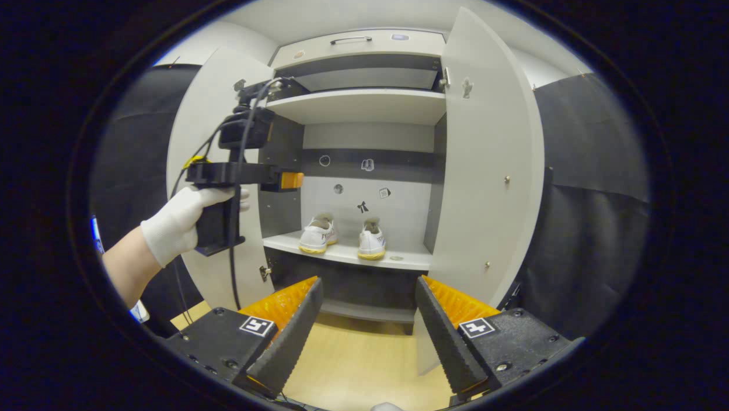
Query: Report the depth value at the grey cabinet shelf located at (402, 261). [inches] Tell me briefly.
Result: The camera is 16.5 inches from the grey cabinet shelf located at (402, 261).
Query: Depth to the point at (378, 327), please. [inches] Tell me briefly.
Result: 20.2 inches.
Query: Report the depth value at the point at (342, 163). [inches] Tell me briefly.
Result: Estimated at 25.9 inches.
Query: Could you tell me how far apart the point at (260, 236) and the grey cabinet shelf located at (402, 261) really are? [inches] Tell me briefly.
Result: Roughly 15.4 inches in a straight line.
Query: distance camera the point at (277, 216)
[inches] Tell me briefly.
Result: Its depth is about 22.0 inches.
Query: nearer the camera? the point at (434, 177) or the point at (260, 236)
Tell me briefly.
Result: The point at (260, 236), it seems.
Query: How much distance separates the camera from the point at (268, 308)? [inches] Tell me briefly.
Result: It's about 3.5 inches away.
